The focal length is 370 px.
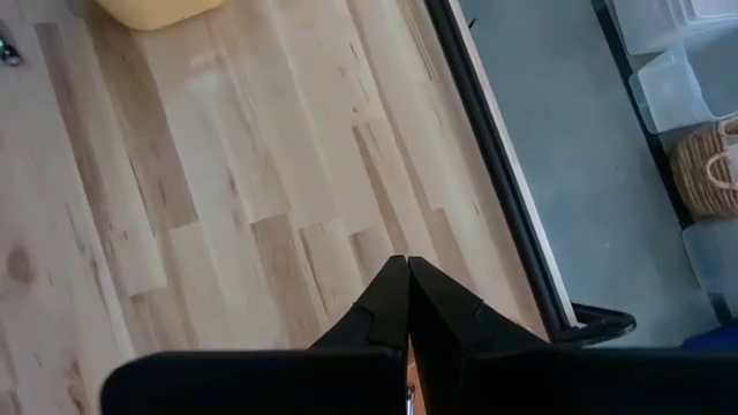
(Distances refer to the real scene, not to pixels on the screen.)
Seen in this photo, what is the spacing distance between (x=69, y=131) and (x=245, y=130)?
0.521 ft

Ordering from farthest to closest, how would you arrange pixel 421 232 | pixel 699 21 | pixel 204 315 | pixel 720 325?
pixel 720 325, pixel 699 21, pixel 421 232, pixel 204 315

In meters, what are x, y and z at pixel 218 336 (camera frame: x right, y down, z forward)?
(-0.152, 0.123, 0.358)

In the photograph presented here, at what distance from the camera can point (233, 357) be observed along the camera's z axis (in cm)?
3.5

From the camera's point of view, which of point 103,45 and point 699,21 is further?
point 699,21

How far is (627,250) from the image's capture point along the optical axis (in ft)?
4.886

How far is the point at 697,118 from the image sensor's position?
1.422 metres

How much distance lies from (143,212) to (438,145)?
315 mm

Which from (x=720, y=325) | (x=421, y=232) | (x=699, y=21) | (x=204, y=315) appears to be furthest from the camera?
(x=720, y=325)

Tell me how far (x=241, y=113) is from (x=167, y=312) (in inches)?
8.22

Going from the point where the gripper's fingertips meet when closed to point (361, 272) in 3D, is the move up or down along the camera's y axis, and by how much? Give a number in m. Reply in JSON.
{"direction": "down", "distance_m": 0.050}

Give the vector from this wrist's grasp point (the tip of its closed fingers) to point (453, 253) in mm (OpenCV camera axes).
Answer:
(76, 32, 312)

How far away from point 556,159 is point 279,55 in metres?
1.338

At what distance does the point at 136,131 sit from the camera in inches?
14.38

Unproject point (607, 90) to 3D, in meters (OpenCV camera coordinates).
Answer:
(0.972, -0.496, 1.571)

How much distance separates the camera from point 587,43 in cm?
158.2

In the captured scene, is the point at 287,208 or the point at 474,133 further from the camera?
the point at 474,133

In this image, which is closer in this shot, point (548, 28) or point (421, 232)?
point (421, 232)

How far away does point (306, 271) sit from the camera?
38.4 centimetres

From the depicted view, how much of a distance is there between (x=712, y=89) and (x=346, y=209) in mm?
1845

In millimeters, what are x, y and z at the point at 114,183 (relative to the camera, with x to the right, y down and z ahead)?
(-250, -23, 355)

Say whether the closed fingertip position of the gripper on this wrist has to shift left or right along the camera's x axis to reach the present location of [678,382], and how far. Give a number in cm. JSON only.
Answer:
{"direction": "right", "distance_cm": 1.8}

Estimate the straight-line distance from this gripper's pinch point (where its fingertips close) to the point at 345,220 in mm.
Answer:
294

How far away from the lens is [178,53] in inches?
15.12

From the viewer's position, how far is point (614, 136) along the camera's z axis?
5.078 ft

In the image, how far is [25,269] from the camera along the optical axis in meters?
0.330

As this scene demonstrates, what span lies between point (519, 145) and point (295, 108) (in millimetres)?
1225
